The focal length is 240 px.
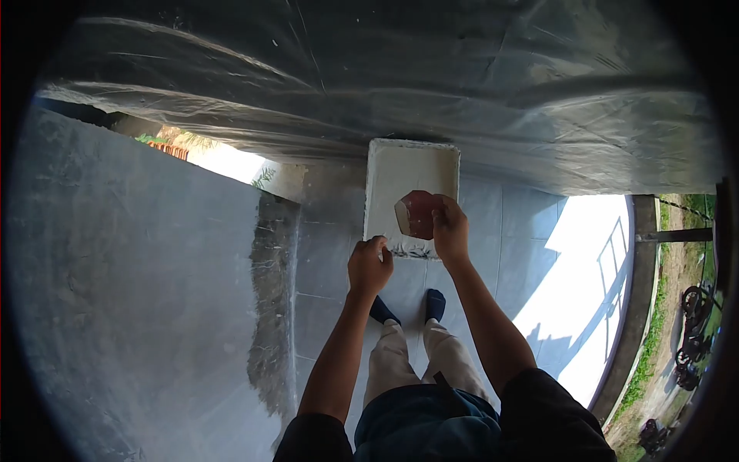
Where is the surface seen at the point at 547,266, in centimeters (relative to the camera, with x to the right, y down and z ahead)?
(98.8, 16.4, 102.9)

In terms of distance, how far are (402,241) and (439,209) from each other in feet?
0.965

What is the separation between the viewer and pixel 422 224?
0.444 metres

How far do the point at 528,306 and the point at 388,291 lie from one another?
0.792 metres

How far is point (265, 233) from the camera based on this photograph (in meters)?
0.935

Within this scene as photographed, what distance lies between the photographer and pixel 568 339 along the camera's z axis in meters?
0.989

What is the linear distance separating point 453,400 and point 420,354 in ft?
2.643

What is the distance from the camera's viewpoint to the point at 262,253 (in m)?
0.919

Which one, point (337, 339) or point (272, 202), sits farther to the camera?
point (272, 202)

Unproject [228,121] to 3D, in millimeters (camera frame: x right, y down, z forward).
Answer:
(-406, -334, 532)

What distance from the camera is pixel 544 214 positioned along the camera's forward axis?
1035 mm

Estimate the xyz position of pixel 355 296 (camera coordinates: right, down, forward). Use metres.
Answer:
(-0.023, 0.106, 0.412)

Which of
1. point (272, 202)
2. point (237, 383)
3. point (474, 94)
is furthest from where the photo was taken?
point (272, 202)

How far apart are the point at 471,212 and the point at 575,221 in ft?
3.557

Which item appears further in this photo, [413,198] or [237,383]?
[237,383]

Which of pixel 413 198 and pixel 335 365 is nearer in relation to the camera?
pixel 335 365

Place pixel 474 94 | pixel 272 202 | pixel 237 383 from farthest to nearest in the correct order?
pixel 272 202
pixel 237 383
pixel 474 94

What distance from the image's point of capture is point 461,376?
51.2 centimetres

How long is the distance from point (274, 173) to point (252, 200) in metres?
0.532

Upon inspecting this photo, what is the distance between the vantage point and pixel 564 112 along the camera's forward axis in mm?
279

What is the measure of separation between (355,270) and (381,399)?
355 mm

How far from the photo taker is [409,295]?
1150mm

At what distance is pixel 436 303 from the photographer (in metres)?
1.112
